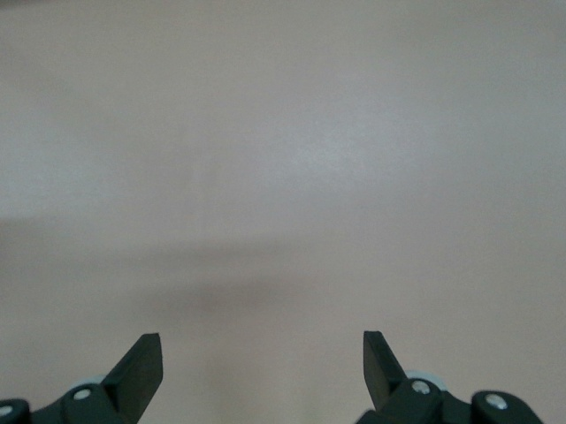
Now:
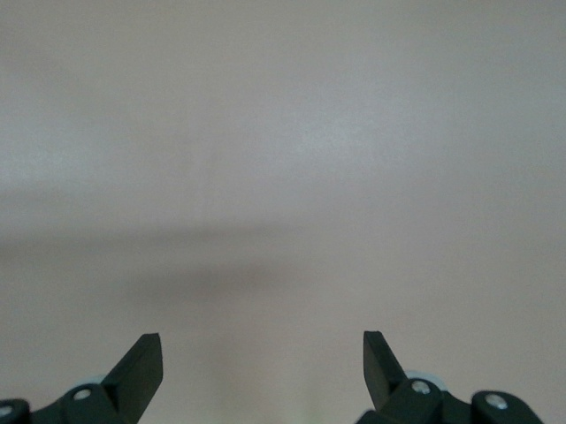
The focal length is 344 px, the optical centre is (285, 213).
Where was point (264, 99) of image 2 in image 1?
[260, 115]
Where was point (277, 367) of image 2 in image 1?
[275, 376]
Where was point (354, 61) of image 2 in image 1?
[345, 78]
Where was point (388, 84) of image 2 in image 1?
[378, 99]
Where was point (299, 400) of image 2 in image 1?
[298, 409]
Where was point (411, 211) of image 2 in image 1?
[403, 220]
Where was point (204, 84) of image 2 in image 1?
[203, 101]
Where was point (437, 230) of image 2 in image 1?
[429, 237]
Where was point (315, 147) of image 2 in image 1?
[309, 159]
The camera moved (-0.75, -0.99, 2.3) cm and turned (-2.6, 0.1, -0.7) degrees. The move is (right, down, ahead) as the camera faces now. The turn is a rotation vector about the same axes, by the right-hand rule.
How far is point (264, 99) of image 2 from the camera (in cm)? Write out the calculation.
In image 1: (260, 115)
Lens distortion: small
Without the rotation = (260, 115) rotated by (2.6, -0.1, 0.7) degrees = (260, 98)
Shift in x = 260 − 264 = -4 px, too small to triangulate
Depth ≈ 60.6 cm
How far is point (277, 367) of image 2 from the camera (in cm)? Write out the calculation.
In image 1: (275, 376)
Lens distortion: small
Without the rotation = (275, 376) rotated by (2.6, -0.1, 0.7) degrees = (273, 357)
Shift in y = 357 − 367 = -10 px
Pixels from centre = 357 − 213 = 144 px
Depth = (focal length × move down − pixels from centre × move ahead) / shift = (344 × (-0.99) − 144 × 2.3) / (-10) = (-340.56 − 331.2) / (-10) = -671.76 / (-10) = 67.2 cm
